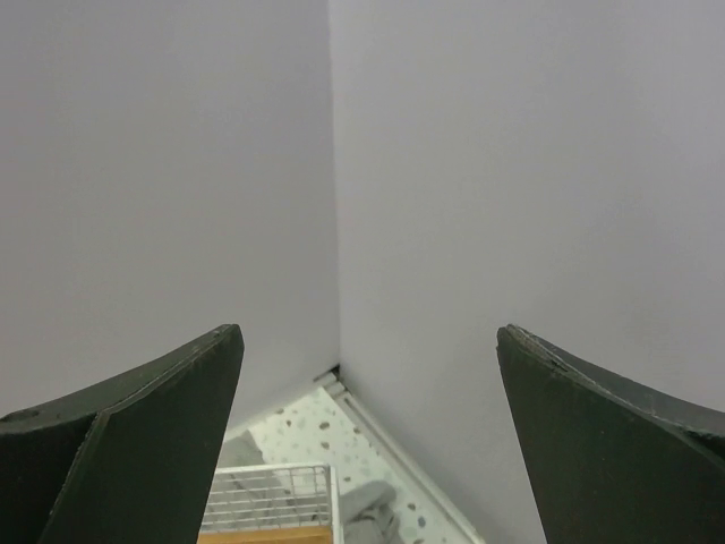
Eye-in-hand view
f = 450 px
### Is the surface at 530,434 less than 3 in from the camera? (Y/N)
N

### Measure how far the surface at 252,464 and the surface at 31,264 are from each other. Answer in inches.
roughly 17.9 in

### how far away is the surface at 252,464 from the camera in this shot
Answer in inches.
roughly 29.4 in

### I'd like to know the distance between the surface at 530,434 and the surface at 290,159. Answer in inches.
roughly 22.2 in

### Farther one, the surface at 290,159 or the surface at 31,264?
the surface at 290,159

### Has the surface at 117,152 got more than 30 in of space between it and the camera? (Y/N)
N

